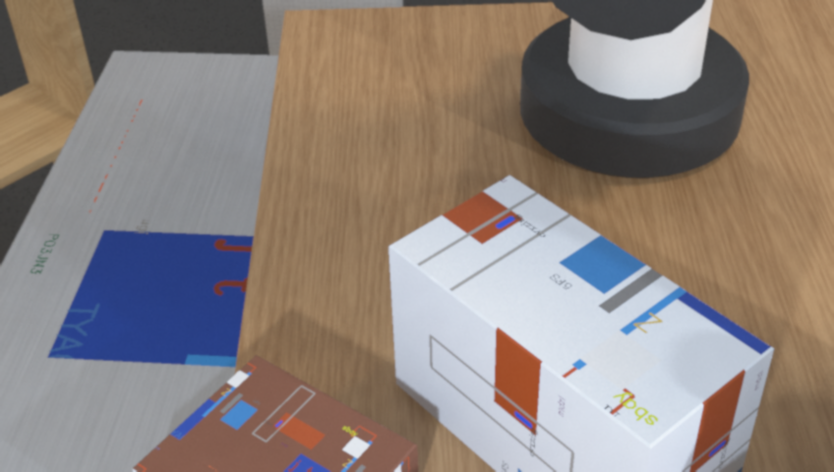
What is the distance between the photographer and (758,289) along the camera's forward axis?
53.6 centimetres

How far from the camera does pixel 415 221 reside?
57.8cm

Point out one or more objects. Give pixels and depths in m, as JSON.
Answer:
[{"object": "box", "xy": [565, 346], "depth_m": 0.401}]

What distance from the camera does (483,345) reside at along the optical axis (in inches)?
16.62

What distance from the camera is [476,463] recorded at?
46.5 centimetres

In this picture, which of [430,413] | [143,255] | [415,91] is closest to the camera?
[430,413]

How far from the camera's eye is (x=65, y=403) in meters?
0.495

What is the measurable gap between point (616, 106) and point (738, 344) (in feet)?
0.704

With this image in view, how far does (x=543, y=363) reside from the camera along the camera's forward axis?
0.396 meters

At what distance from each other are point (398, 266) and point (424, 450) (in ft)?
0.264

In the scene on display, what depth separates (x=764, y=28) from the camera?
70.6cm

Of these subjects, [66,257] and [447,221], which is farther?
[66,257]

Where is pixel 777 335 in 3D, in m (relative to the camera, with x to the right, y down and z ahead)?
(0.161, 0.044, 0.513)

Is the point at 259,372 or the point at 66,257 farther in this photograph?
the point at 66,257

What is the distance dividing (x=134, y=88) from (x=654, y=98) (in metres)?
0.300

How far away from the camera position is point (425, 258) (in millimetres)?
437

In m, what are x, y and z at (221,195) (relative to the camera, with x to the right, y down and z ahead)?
(-0.101, -0.021, 0.599)

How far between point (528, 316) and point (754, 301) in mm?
164
